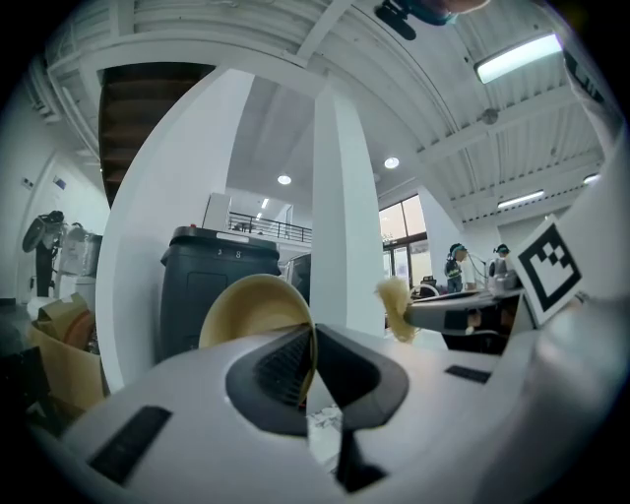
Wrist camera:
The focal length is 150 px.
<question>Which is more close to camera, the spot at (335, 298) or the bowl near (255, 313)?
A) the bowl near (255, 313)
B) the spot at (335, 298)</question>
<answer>A</answer>
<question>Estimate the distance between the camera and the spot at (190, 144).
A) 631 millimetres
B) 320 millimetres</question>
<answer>A</answer>
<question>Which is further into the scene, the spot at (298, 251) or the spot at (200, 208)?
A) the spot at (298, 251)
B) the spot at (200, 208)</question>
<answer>A</answer>
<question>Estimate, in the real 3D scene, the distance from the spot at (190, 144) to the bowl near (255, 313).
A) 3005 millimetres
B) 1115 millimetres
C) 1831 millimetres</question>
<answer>B</answer>
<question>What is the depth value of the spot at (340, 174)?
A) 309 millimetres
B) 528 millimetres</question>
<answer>B</answer>
